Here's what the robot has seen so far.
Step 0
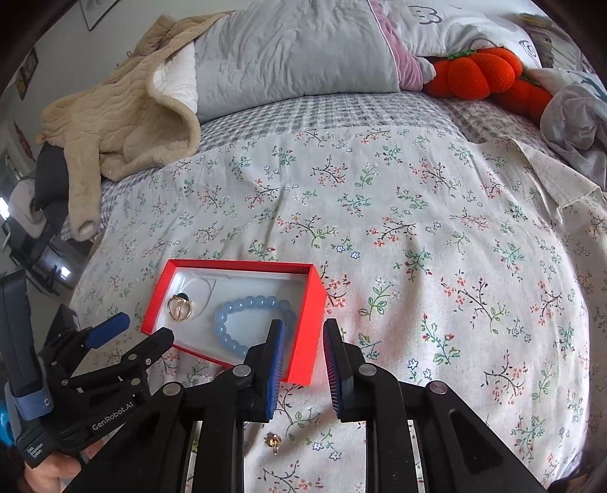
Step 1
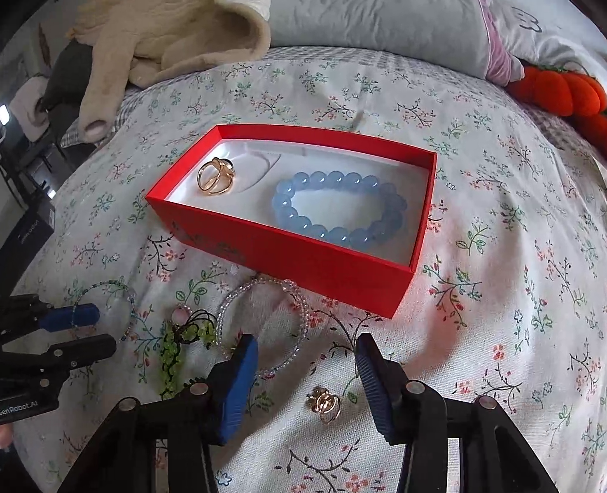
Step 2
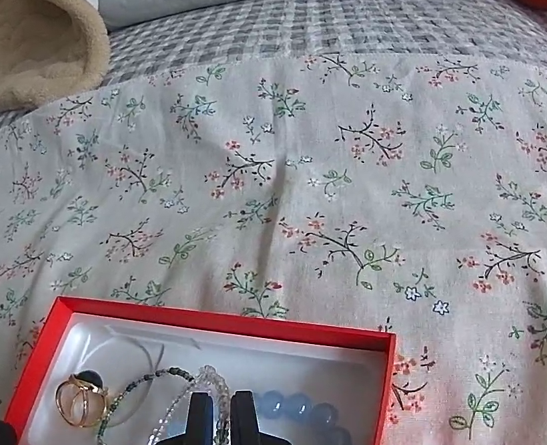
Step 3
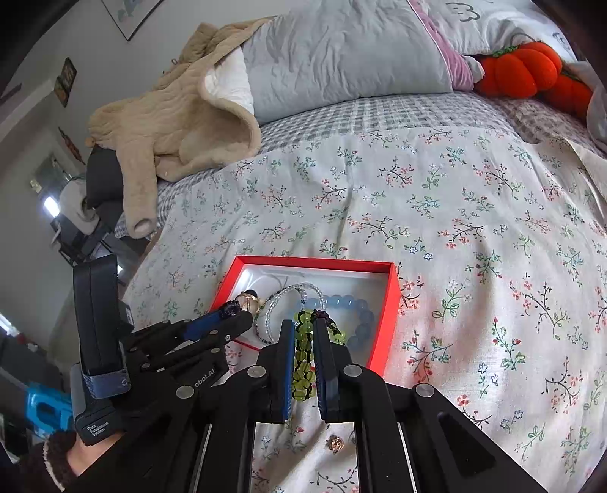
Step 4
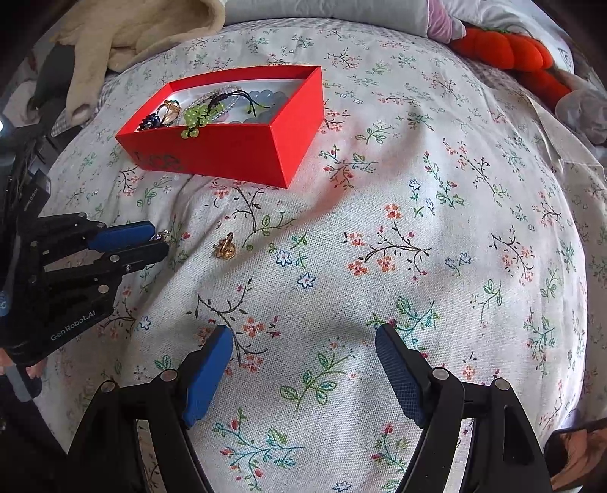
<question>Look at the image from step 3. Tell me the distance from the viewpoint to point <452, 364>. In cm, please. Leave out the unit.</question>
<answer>15.3</answer>
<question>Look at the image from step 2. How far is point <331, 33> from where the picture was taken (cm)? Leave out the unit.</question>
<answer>41.7</answer>
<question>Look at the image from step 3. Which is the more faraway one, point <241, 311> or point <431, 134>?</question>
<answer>point <431, 134></answer>
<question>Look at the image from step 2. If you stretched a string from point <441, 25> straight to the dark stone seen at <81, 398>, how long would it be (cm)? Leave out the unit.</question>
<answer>49.1</answer>
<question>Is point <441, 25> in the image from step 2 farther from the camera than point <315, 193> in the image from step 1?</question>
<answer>yes</answer>
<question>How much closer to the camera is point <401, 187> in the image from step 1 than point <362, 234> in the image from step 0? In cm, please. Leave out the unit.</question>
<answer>11.8</answer>
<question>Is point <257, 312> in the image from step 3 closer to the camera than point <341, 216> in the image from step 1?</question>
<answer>no</answer>
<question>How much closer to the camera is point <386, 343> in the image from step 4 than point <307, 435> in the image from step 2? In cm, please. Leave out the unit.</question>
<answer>4.4</answer>
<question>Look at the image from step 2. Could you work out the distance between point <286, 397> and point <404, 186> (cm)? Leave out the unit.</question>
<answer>19.7</answer>
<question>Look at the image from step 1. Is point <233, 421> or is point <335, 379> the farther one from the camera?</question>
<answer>point <335, 379></answer>
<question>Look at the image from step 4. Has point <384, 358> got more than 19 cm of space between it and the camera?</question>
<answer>no</answer>
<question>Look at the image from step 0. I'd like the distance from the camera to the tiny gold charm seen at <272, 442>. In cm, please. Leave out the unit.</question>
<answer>16.1</answer>
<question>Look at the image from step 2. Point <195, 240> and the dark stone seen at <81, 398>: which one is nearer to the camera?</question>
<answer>dark stone seen at <81, 398></answer>
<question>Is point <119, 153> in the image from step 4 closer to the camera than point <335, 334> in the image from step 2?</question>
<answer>no</answer>
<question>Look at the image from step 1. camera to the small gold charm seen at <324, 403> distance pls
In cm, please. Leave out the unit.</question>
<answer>11.2</answer>
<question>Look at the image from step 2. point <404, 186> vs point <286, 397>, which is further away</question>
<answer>point <404, 186></answer>
